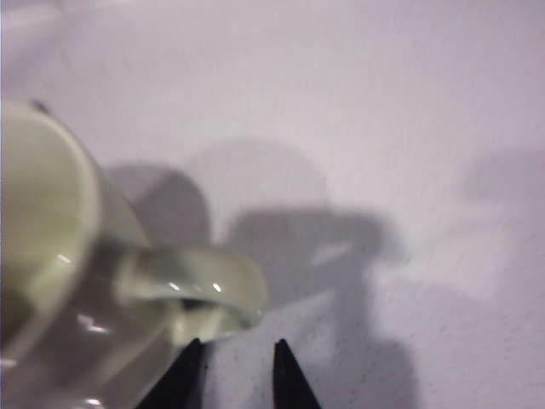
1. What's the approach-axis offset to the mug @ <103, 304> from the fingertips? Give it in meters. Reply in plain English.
In the pointing direction, the distance still to close between the jaws and the mug @ <103, 304> is 0.010 meters.
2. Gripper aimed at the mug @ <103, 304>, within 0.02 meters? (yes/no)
No.
